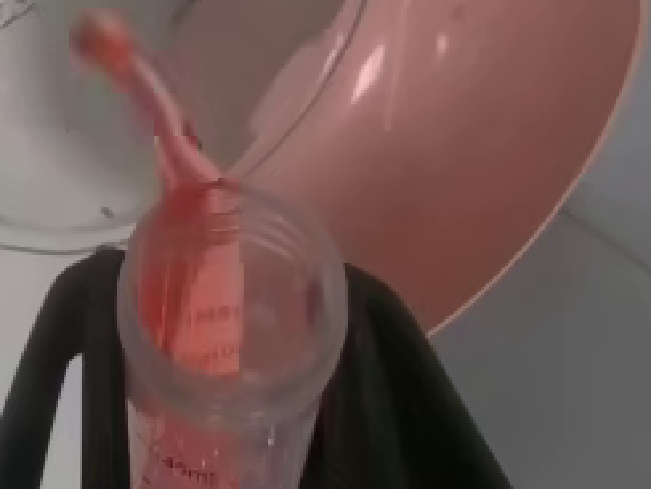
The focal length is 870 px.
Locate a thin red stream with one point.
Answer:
[150,107]

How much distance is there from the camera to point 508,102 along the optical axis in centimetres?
29.9

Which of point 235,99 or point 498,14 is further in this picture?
point 498,14

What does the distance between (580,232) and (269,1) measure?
0.30 metres

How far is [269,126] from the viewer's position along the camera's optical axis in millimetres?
186

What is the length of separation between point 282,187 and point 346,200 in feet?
0.07

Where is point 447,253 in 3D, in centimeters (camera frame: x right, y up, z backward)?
(4.0, -0.4, -30.8)

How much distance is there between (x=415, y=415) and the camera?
9.7cm

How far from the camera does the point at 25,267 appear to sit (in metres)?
0.26

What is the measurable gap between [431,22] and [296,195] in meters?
0.07

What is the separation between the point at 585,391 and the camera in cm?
50.8

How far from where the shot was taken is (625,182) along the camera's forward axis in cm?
41.7

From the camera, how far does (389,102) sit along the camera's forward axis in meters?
0.30

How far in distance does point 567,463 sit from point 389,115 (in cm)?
32.8

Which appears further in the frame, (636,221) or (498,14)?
(636,221)

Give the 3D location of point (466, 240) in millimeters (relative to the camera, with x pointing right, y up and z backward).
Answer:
(45, 1, -308)

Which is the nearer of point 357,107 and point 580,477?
point 357,107

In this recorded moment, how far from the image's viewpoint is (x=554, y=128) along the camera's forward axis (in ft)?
0.97
